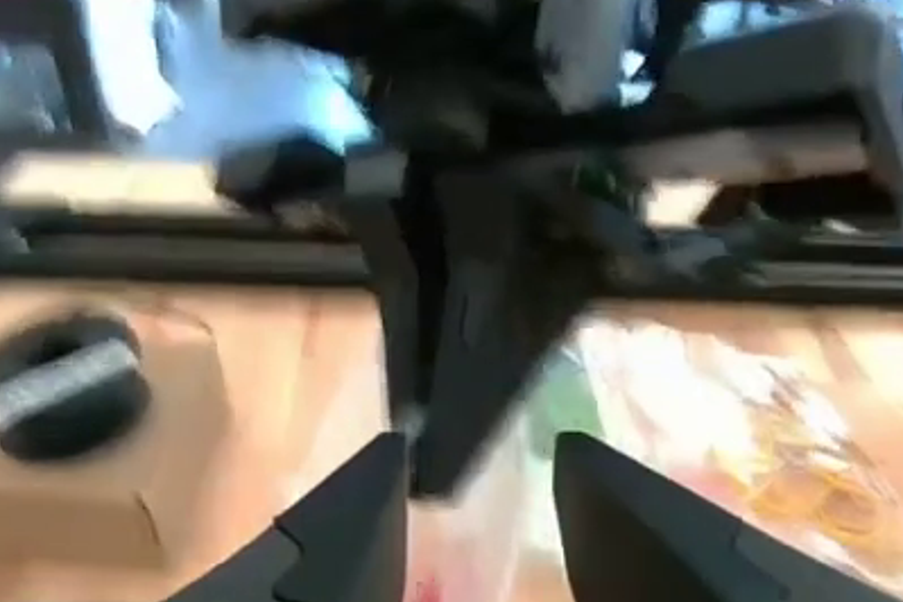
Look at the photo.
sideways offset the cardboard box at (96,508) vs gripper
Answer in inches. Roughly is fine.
Left by 6in.

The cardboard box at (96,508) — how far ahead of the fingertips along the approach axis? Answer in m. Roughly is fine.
0.16m.

